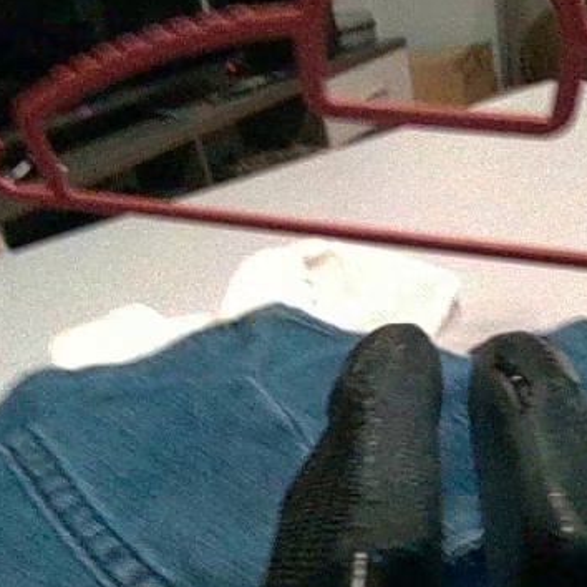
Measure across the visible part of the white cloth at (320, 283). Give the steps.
Actual size ≈ 13.3 cm
Edges: (232, 275), (457, 296)
Size in the image = √((457 − 232)² + (296 − 275)²) = 226 px
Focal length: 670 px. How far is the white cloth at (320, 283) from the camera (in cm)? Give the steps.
Distance = focal length × actual size ÷ size in the image = 670 × 13.3 ÷ 226 = 39.4 cm
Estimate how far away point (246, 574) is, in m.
0.150
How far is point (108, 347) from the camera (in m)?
0.370
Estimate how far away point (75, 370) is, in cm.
34.5
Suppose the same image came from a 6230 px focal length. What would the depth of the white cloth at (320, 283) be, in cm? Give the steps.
Distance = focal length × actual size ÷ size in the image = 6230 × 13.3 ÷ 226 = 366.6 cm
